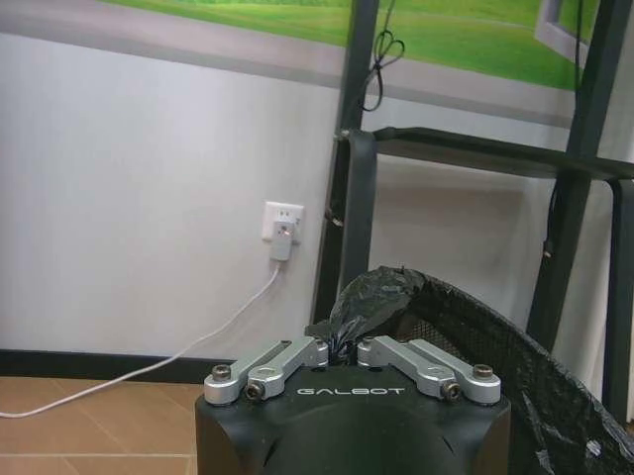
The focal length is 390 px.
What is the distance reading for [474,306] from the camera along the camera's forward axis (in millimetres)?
284

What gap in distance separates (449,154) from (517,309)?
54.2 centimetres

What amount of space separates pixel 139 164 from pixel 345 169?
428 mm

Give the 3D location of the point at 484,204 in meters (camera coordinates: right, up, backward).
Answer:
(0.401, 0.094, -0.933)

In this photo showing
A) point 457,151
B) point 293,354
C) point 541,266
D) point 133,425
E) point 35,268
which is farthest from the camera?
point 541,266

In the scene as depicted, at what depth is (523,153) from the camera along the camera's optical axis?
60.3 centimetres

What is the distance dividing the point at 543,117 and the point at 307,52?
1.892ft

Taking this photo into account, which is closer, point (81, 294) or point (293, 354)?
point (293, 354)

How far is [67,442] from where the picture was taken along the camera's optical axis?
669 mm

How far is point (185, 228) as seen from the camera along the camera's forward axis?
83.9 cm

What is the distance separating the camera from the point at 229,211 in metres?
0.85

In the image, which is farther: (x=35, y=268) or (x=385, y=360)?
(x=35, y=268)

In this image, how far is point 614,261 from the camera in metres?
0.72

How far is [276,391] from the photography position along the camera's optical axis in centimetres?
14.8

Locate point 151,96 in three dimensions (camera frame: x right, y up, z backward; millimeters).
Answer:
(-336, 297, -781)

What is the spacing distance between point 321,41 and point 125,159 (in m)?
0.47

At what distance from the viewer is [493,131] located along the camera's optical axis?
35.67 inches

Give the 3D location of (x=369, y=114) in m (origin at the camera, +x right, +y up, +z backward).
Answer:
(0.113, 0.285, -0.857)

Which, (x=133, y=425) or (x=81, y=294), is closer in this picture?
(x=133, y=425)

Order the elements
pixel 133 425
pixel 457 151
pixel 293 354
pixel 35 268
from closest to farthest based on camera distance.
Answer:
pixel 293 354 < pixel 457 151 < pixel 133 425 < pixel 35 268

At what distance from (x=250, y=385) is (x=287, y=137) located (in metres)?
0.75

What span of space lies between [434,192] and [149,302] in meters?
0.69

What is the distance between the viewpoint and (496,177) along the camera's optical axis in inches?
36.39
